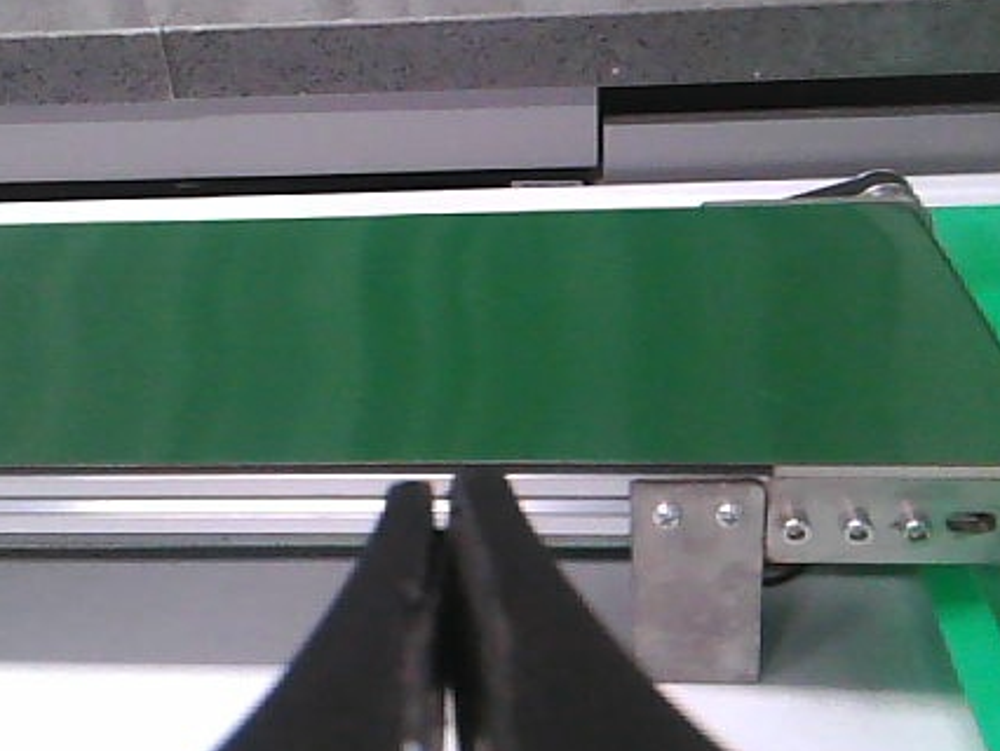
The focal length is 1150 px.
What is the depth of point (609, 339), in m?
0.350
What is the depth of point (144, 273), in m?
0.408
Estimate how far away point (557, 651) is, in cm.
8.0
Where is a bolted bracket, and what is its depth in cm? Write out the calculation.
Position in the image: (696, 526)
Edge pixels: (634, 580), (761, 580)
Span in the image = 761 - 634 = 127 px
Real span: about 3.3 cm
Depth = focal length * real span / span in the image = 1150 * 3.3 / 127 = 29.9 cm
